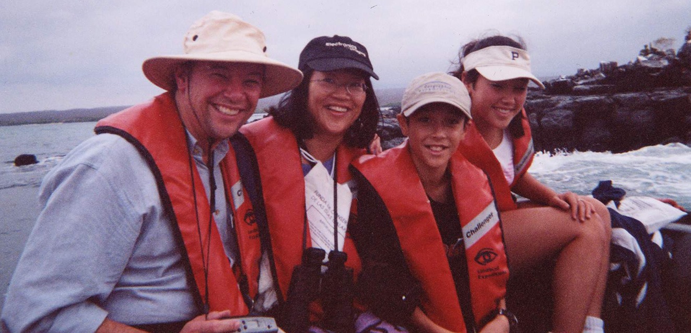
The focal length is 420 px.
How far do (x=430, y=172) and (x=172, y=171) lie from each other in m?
1.52

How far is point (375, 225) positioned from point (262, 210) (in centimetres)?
65

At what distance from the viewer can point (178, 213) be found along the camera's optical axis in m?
1.80

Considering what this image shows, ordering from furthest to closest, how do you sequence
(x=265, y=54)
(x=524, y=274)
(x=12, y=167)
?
(x=12, y=167), (x=524, y=274), (x=265, y=54)

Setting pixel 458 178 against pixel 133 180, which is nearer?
pixel 133 180

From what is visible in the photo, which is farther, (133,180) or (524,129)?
(524,129)

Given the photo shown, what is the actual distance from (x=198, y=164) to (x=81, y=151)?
532 millimetres

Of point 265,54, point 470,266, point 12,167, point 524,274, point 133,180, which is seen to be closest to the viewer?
point 133,180

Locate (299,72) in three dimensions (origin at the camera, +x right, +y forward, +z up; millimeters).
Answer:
(-243, 2205, 489)

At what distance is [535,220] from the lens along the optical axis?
275 centimetres

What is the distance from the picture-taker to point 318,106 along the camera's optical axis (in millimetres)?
2516

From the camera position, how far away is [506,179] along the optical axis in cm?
309

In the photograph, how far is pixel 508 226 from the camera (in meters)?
2.79

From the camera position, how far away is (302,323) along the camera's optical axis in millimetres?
2117

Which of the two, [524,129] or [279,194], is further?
[524,129]

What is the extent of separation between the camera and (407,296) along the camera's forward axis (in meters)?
2.27

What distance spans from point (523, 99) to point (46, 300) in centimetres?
286

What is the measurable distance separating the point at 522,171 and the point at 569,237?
695mm

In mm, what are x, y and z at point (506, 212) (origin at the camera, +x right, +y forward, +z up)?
(1108, 2906, -317)

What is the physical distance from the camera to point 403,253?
244cm

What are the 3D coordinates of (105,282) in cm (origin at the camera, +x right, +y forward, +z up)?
(-91, 159, -44)

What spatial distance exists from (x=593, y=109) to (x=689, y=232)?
15.4 m

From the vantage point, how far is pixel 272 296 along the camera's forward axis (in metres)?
2.35
